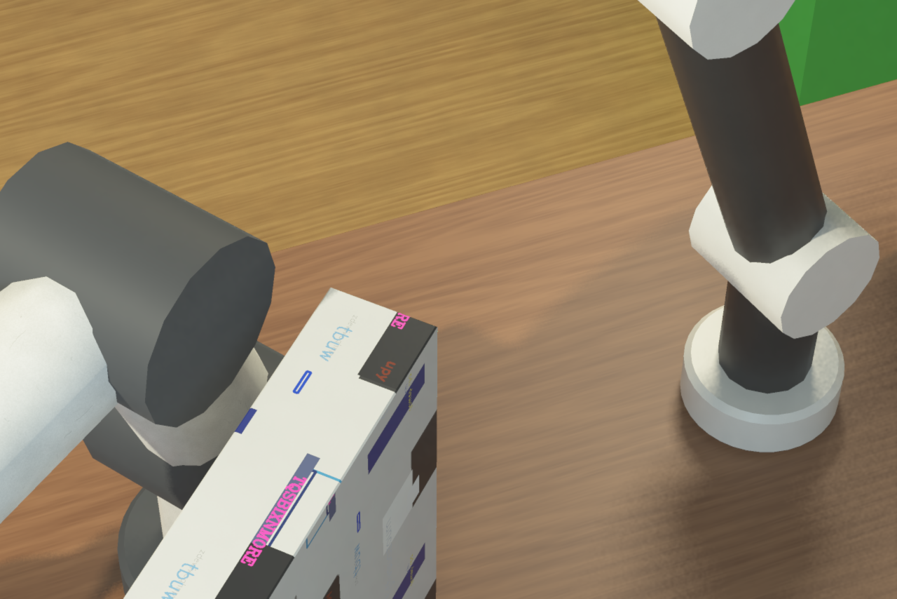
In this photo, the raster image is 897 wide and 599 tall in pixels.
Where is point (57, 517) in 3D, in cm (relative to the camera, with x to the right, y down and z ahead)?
(-22.8, 12.7, 141.8)

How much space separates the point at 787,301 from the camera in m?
1.34

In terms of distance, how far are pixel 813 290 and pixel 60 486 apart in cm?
45.4

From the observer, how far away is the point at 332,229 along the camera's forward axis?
2424 mm

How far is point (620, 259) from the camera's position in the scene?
1.55m

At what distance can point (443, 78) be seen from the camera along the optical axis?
256.3cm

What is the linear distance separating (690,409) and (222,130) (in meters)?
1.14

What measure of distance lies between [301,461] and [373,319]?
8.7 centimetres

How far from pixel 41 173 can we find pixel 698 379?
483 millimetres

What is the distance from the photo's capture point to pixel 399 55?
8.481 feet

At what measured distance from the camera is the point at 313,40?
2.60 m

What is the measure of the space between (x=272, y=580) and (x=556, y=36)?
64.34 inches

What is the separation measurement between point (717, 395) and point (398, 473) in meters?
0.34

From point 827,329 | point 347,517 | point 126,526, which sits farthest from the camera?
point 827,329

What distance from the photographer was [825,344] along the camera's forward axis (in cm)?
146.2

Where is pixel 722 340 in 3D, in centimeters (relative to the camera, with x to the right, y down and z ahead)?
(16.2, 2.4, 143.7)

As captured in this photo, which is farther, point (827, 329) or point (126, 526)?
point (827, 329)

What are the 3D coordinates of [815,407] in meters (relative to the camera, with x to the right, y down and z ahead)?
(0.216, 0.063, 1.433)

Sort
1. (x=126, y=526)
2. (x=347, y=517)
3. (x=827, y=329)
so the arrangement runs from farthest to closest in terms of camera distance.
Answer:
(x=827, y=329), (x=126, y=526), (x=347, y=517)

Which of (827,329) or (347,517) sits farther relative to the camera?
(827,329)

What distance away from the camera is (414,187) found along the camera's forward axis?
2461mm

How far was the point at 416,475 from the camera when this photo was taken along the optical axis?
1.18 meters
